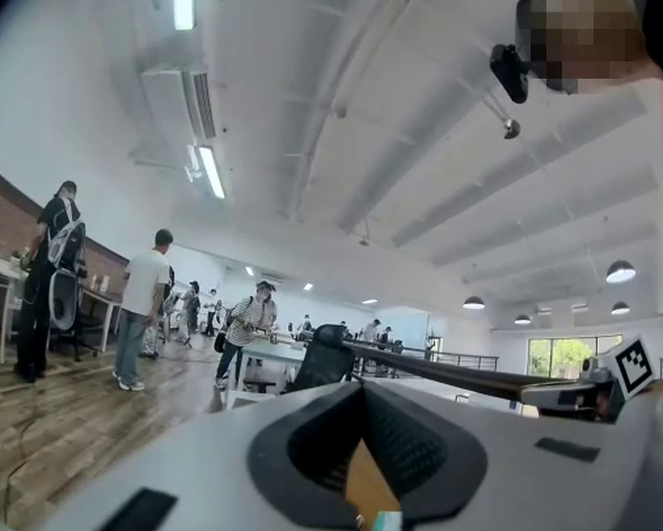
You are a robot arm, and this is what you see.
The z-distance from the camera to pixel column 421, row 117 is 200.1 centimetres.
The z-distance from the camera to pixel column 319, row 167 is 304.8 centimetres.
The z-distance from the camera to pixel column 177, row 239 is 364.1 centimetres.
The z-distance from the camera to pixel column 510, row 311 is 431.8 centimetres.
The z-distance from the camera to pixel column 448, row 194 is 304.7 centimetres.
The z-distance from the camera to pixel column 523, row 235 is 290.9 centimetres.
